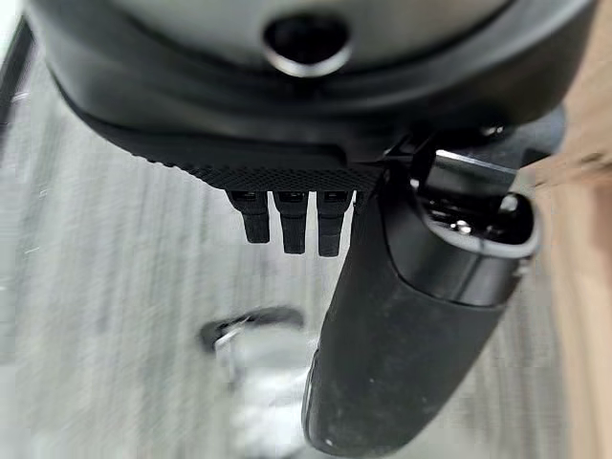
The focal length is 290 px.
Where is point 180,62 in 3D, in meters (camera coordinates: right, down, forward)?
(-0.023, -0.029, 0.047)

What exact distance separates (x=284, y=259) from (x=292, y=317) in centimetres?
10.8

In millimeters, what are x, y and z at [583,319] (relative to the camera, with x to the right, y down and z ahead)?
(576, 173, 641)

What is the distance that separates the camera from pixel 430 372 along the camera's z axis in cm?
6.6

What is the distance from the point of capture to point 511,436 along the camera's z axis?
1.990 feet

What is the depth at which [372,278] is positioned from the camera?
6.5 cm

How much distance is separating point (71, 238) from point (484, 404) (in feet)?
2.71

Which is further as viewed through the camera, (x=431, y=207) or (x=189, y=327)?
(x=189, y=327)

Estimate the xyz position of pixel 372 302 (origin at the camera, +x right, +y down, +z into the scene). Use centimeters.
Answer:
(1.2, 1.4, 6.6)

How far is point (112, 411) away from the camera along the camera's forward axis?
440 millimetres

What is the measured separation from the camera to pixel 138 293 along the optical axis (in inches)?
18.92

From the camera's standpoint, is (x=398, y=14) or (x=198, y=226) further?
(x=198, y=226)

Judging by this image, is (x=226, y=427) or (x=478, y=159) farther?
(x=226, y=427)

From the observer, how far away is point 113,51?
0.04 meters

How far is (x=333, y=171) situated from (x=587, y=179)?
915 mm

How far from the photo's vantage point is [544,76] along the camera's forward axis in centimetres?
4.4

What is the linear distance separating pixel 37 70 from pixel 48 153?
16.7 centimetres

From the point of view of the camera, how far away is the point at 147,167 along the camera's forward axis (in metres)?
0.53

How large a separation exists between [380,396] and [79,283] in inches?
21.90

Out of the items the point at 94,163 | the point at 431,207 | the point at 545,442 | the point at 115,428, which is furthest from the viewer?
the point at 545,442

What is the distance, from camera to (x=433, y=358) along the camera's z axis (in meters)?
0.06

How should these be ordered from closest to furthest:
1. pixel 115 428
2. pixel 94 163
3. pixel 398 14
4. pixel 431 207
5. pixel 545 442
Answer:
1. pixel 398 14
2. pixel 431 207
3. pixel 115 428
4. pixel 94 163
5. pixel 545 442

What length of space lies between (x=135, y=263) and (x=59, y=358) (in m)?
0.17
